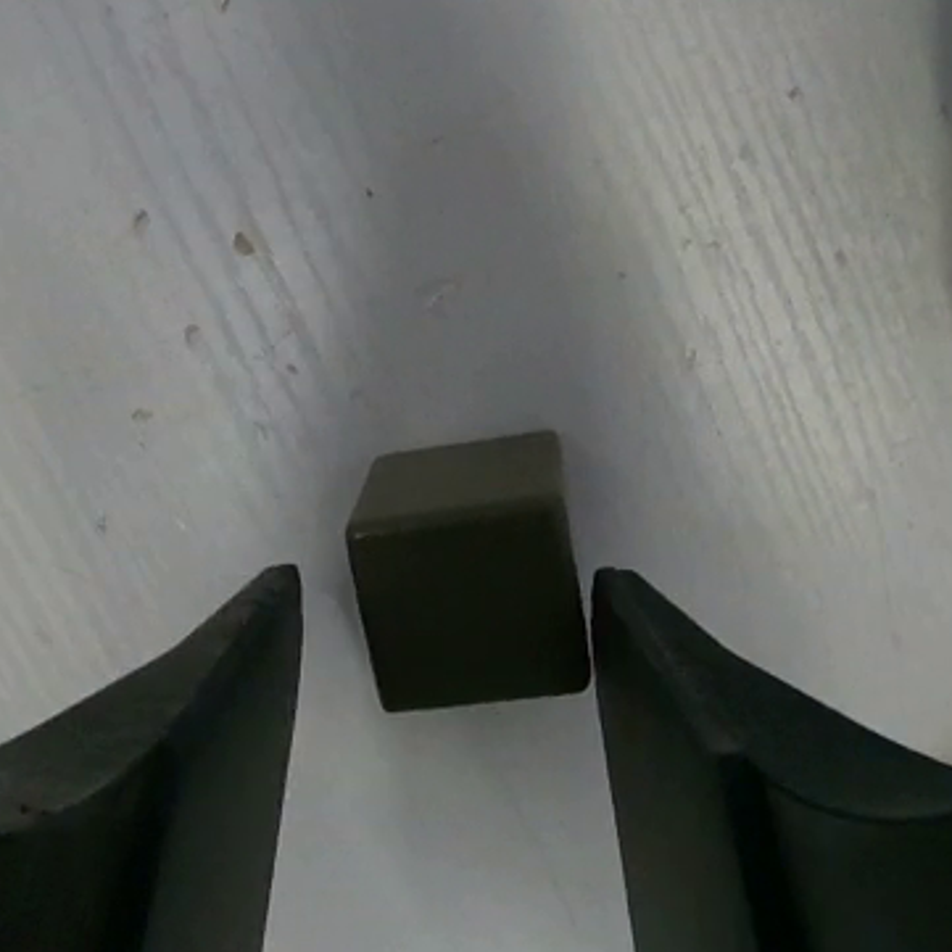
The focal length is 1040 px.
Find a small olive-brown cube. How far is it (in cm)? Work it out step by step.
Pixel: (462, 570)
Edges: (446, 446), (482, 699)
Span in pixels = √((482 - 446)² + (699 - 446)²) = 256 px
Real span ≈ 3.5 cm
Distance from the camera = focal length × real span / span in pixels = 1040 × 3.5 / 256 = 14.2 cm
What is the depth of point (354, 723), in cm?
17.0
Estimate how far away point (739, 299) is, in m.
0.140
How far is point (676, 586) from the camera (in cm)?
15.6
